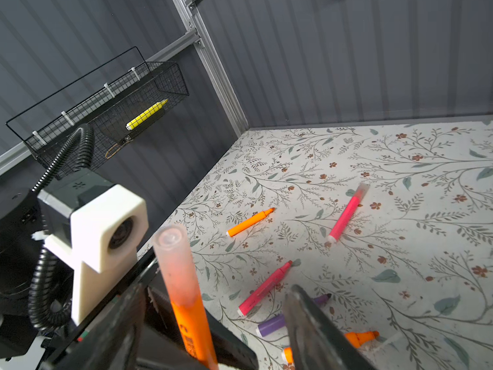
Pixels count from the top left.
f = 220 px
Operator: Keeping the purple pen at (273,324) where it is, which way must the pen cap at (171,245) be moved to reach it, right or left? Answer in JSON.
Robot: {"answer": "right"}
Operator: Is the straight-line separation between the pink pen at (254,300) and the gripper's fingertips more than 5.1 inches? Answer in JSON.
Robot: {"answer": true}
Operator: Seen from the camera, does the purple pen at (273,324) appear closer or farther than the pen cap at (171,245)? Answer in JSON.
Robot: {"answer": "farther"}
Operator: which vertical way in the frame should the gripper move to stay clear of the purple pen at (273,324)? Answer in JSON.
Robot: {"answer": "up"}
Operator: Down or up in the picture: which way must the purple pen at (273,324) go to end up at the pen cap at (171,245)? Answer in JSON.
Robot: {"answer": "up"}
